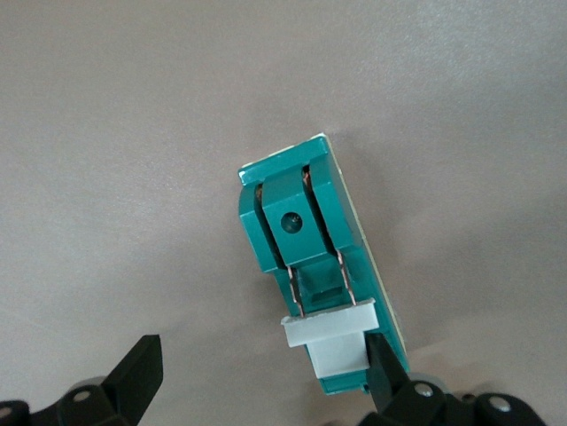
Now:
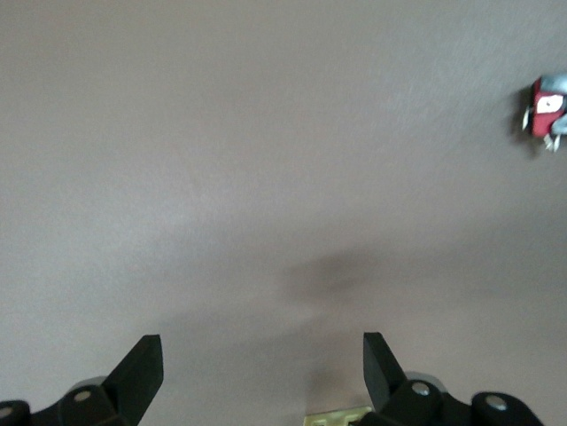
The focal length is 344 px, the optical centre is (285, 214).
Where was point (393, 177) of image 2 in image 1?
out of view
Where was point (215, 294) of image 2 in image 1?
[127, 19]
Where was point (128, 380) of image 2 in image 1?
on the gripper
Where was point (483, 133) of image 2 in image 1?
out of view
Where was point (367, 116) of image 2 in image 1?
out of view
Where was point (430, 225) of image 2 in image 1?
out of view
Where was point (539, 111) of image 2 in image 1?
out of view
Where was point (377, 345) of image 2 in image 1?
on the gripper
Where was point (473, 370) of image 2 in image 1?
[449, 55]
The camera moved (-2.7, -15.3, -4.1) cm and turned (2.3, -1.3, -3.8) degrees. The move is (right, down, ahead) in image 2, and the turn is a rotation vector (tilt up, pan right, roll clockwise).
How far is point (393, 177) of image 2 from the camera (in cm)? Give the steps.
Same point in image 1: out of view, so can't triangulate
Depth ≈ 19.5 cm
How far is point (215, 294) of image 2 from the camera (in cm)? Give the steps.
Same point in image 1: (127, 19)
Lens distortion: small
Corrected for the turn = (127, 19) rotated by (-2.3, 1.3, 3.8) degrees = (152, 29)
Disparity in y = 29 − 294 = -265 px
Pixels from centre = 29 − 214 = -185 px
Depth = (focal length × move down − pixels from centre × move ahead) ÷ disparity = (344 × (-15.3) − (-185) × (-4.1)) ÷ (-265) = (-5263.2 − 758.5) ÷ (-265) = -6021.7 ÷ (-265) = 22.7 cm
